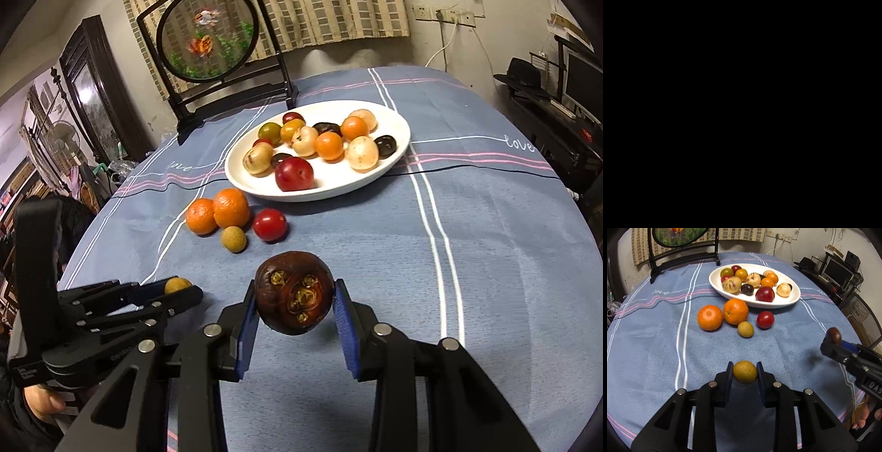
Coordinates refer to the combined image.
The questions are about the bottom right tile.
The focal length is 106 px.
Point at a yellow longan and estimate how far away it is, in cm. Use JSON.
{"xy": [745, 372], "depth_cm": 10.4}
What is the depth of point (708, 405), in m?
0.055
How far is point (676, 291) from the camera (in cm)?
24.5
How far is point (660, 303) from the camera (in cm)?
20.0
